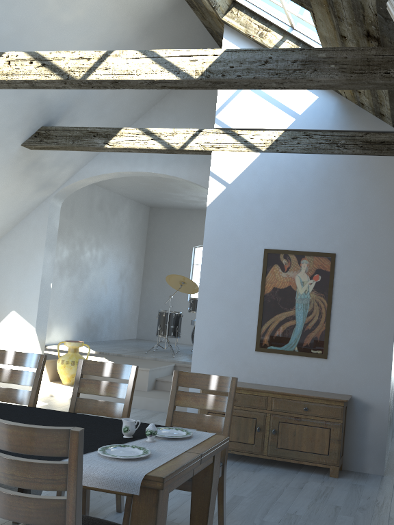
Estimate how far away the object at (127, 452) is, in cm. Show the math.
Edge pixels: (97, 451), (150, 451)
Real size ~ 25.4 cm
Size in the image = 150 - 97 = 53 px
Focal length ~ 610 px
Depth = focal length * real size / size in the image = 610 * 25.4 / 53 = 292.3 cm
